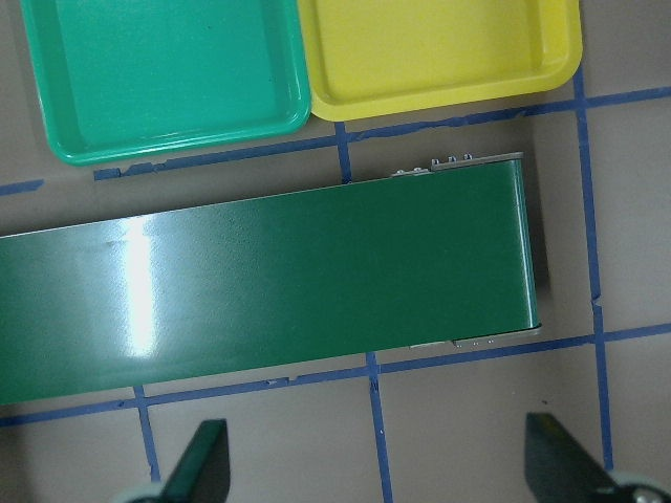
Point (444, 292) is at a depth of 425 millimeters.
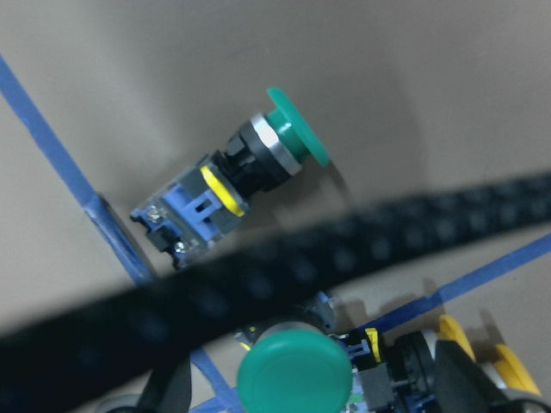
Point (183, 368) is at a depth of 137 millimeters.
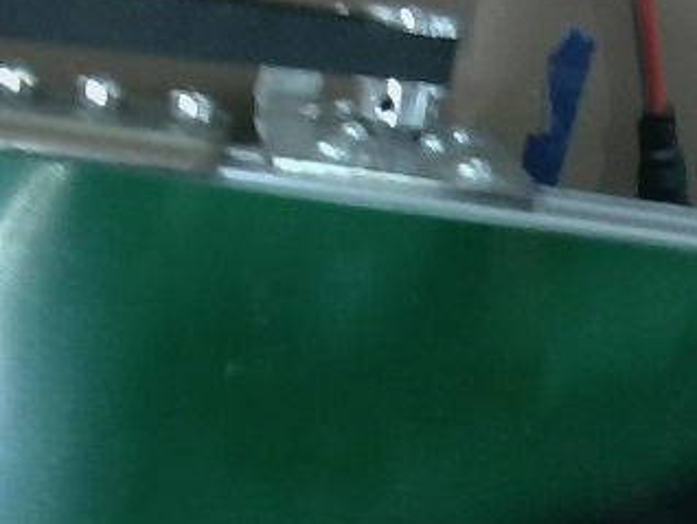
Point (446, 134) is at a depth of 201 millimeters.
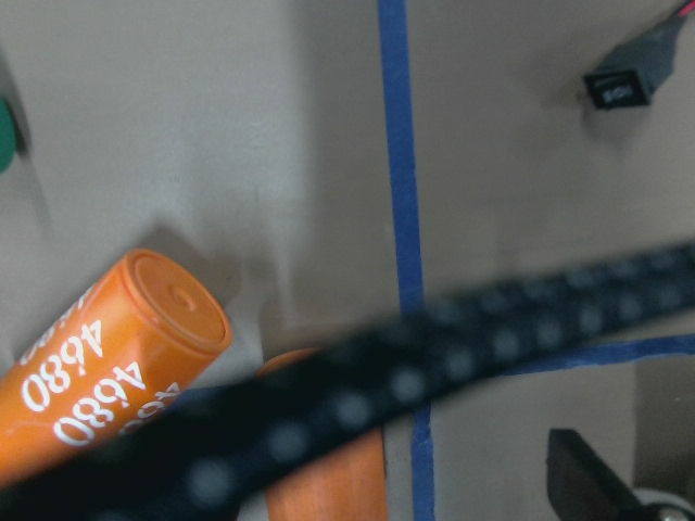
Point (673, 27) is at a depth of 180 millimeters.
